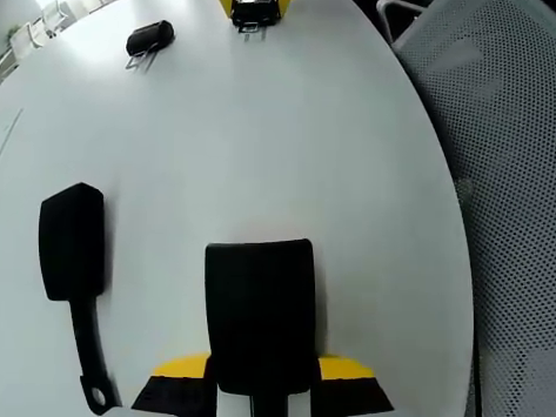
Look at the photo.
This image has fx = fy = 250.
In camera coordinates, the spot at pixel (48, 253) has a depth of 10.5 centimetres.
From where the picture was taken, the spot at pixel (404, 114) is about 17.2 centimetres away.
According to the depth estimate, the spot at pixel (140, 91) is 18.6 centimetres from the camera.
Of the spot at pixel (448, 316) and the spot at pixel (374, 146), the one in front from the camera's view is the spot at pixel (448, 316).
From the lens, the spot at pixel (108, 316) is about 11.8 centimetres away.
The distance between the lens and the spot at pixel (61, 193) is 11.7 centimetres.
